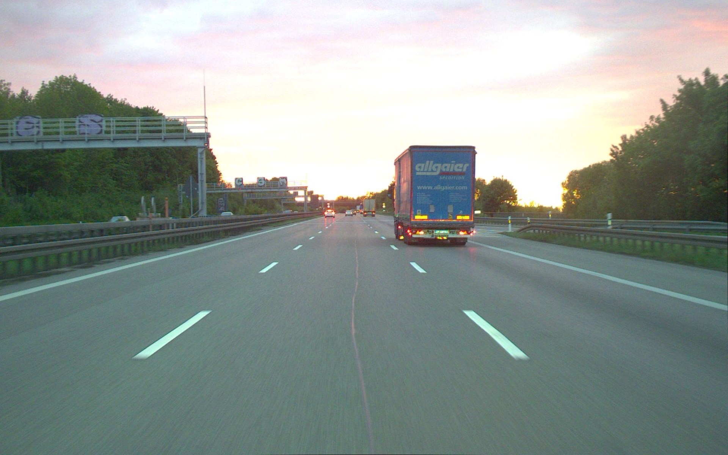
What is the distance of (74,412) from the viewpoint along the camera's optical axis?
31.8ft

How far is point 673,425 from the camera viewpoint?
30.2ft

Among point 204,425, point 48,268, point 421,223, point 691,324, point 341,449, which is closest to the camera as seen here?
point 341,449

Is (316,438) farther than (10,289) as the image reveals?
No

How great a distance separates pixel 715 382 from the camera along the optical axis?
11.5 metres

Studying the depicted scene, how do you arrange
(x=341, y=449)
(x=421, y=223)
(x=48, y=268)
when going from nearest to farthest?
(x=341, y=449) < (x=48, y=268) < (x=421, y=223)

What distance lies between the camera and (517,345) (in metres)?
14.5

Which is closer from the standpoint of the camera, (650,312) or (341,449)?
(341,449)

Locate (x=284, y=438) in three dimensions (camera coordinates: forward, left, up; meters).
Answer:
(8.61, 0.51, -1.42)

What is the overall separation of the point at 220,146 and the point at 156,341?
206ft

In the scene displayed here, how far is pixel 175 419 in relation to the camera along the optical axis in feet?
31.2

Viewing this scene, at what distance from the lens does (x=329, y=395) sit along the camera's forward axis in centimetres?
1077

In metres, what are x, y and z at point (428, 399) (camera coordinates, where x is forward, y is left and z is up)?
(10.42, -0.53, -1.40)

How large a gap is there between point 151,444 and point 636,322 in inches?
407

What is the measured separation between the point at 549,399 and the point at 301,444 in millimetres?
2743

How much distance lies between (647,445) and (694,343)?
21.7 feet

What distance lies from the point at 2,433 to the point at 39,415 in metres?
0.75

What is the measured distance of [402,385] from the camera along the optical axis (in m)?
11.3

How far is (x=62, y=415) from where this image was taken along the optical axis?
9579 mm

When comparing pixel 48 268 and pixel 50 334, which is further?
pixel 48 268

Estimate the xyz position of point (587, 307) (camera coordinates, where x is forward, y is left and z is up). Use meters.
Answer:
(20.03, -3.48, -1.29)

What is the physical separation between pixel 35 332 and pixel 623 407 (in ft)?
28.1

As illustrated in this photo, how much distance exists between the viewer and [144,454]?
26.3ft
